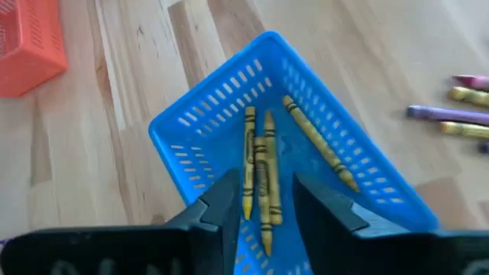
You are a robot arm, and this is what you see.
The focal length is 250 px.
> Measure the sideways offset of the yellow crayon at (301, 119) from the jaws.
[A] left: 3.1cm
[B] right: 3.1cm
[B]
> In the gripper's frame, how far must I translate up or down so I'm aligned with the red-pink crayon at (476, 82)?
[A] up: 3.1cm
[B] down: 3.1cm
[A]
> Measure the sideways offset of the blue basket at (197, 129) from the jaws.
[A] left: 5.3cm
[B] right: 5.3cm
[A]
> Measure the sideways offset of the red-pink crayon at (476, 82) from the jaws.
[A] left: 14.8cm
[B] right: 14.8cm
[B]
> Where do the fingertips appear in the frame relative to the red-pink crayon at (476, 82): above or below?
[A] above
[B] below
[B]
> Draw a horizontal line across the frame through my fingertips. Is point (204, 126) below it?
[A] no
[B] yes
[A]
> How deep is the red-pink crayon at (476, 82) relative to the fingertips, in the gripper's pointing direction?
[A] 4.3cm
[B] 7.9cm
[B]
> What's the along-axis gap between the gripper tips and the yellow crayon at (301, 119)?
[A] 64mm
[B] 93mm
[B]
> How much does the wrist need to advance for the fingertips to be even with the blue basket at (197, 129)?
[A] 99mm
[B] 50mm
[A]
